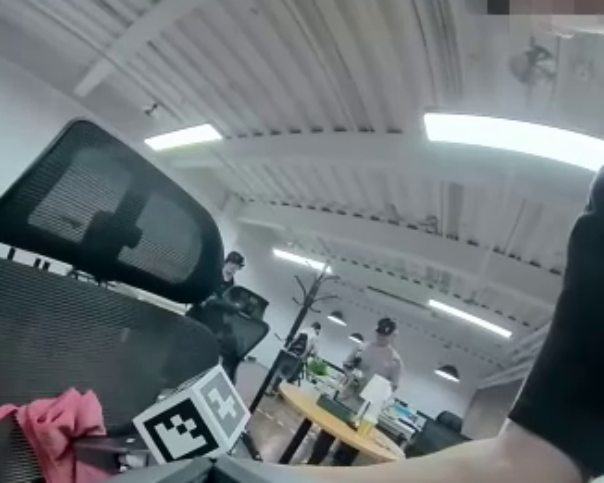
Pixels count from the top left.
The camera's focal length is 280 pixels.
Between the cloth seen at (52, 426) and the spot at (208, 123), what's closest to the camera? The cloth seen at (52, 426).
Between the cloth seen at (52, 426) and the spot at (432, 198), what's the distance? Round it. Don't use digits. Three hundred fifty-one centimetres.
Is the spot at (349, 143) less than 200 centimetres away from where the picture was taken? Nope.
Let me know the depth of the spot at (282, 76). Round it. Don't use digits. Two hundred forty-six centimetres.
The spot at (136, 136) closer than 800 centimetres to the lens? Yep.
How far away does the spot at (345, 241) sit from the point where this was shot? Round it. Don't use digits. Four hundred twenty centimetres.
please estimate depth for the spot at (432, 198)
Round it. Don't use digits. Three hundred nineteen centimetres.
How far off is the spot at (328, 78) from whoever took this picture? Round it. Don't use digits. Two hundred thirty-two centimetres.
